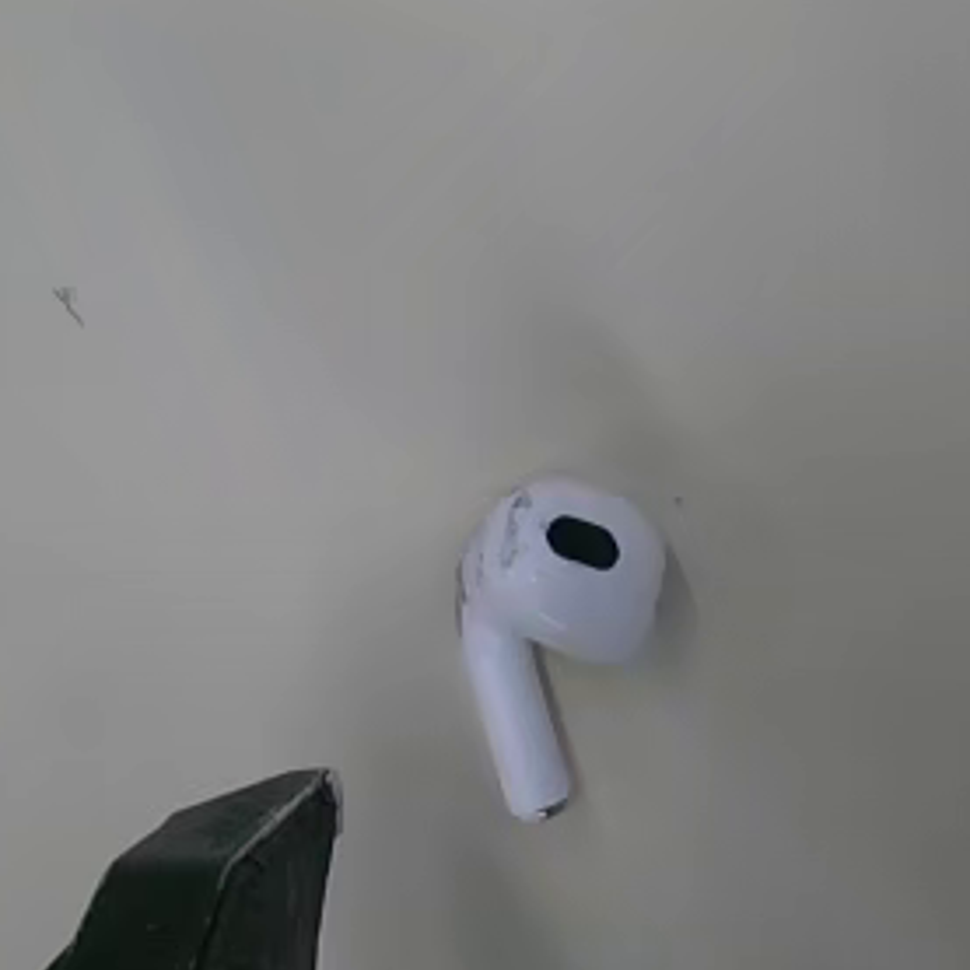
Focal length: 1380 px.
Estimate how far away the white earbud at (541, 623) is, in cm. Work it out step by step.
True span ≈ 2.4 cm
Endpoints: (487, 735), (604, 496)
Apparent span = √((604 − 487)² + (735 − 496)²) = 266 px
Distance = focal length × true span / apparent span = 1380 × 2.4 / 266 = 12.5 cm
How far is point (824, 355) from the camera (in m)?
0.12
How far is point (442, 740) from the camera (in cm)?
12.6
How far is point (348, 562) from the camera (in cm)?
12.2
